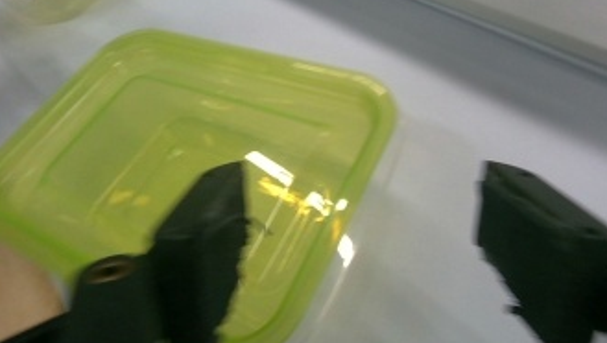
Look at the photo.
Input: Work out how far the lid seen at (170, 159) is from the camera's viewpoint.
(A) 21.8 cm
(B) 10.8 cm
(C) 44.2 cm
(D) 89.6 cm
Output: A
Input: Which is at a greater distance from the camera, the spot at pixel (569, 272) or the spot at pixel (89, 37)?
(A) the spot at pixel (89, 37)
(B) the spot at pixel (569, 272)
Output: A
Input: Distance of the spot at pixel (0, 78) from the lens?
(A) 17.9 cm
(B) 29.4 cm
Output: B
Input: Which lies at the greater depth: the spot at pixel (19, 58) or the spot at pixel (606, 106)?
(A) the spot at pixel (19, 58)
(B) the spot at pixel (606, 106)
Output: A
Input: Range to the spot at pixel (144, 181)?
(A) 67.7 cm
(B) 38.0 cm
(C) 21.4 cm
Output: C
